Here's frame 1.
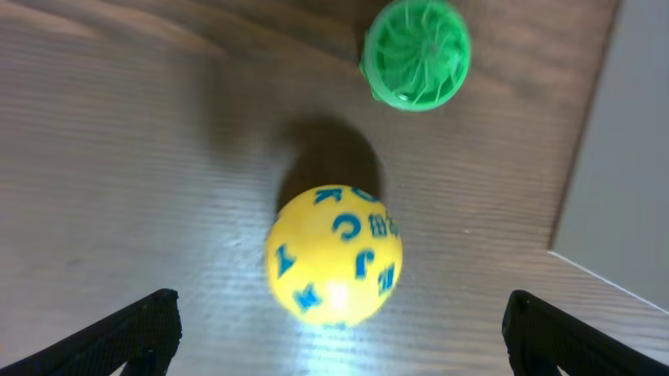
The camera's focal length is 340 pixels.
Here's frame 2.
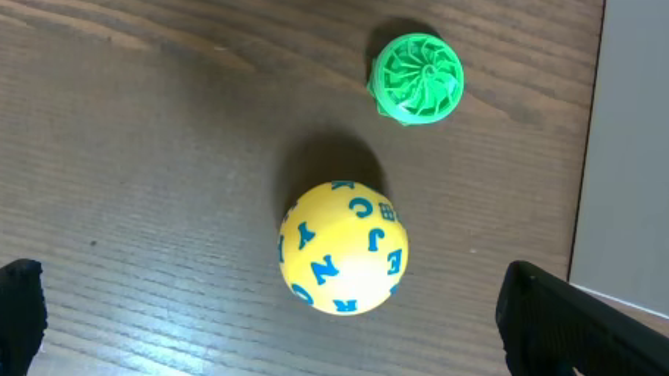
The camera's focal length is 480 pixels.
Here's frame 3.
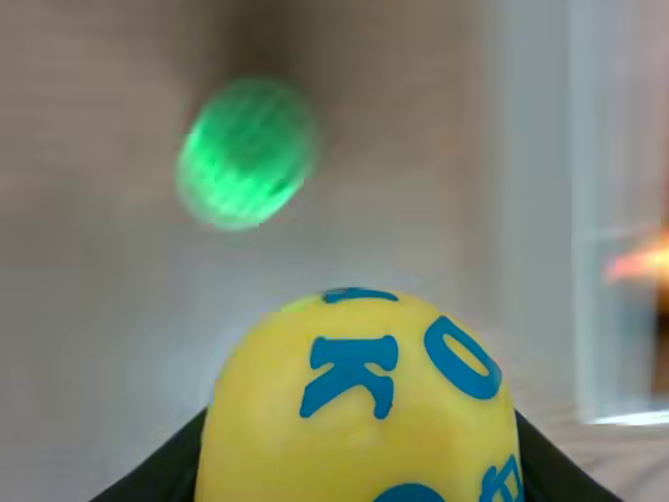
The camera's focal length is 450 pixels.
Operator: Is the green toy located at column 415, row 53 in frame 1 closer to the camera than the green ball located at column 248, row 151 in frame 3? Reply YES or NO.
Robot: YES
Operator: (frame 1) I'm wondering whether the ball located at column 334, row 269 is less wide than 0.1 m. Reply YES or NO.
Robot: YES
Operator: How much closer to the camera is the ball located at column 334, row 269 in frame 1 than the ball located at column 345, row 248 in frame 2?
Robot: 0.083 m
